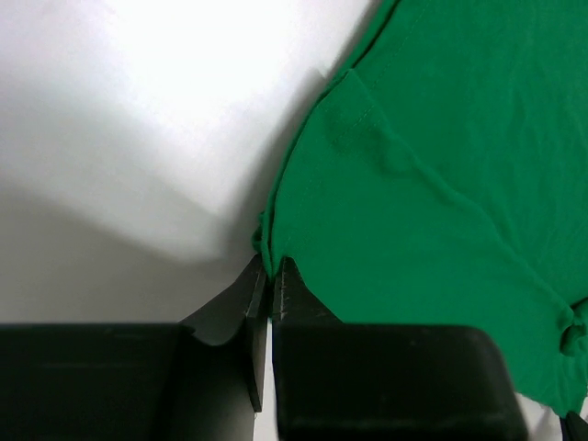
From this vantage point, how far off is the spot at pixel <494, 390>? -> 3 cm
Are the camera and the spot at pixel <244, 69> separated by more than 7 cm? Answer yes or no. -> Yes
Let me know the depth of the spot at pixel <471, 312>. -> 26 cm
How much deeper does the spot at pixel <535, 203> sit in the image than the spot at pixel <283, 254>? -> 10 cm
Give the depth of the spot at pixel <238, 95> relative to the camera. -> 12 cm
